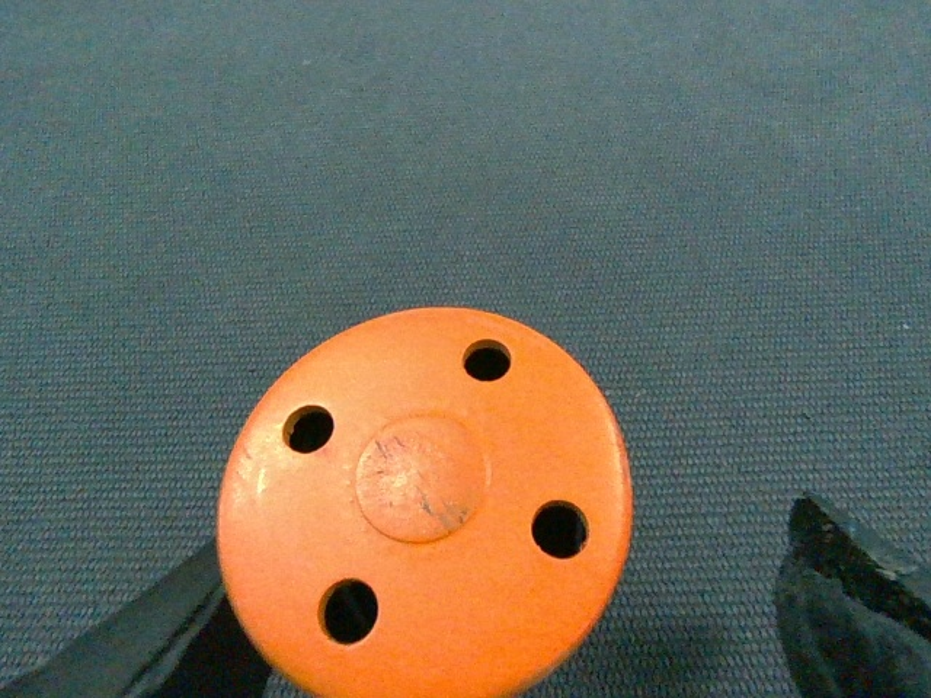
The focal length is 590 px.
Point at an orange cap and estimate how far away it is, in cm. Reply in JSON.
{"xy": [425, 524], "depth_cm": 6.7}
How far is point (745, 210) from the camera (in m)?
0.192
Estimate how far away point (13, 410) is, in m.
0.161
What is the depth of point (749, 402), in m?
0.153
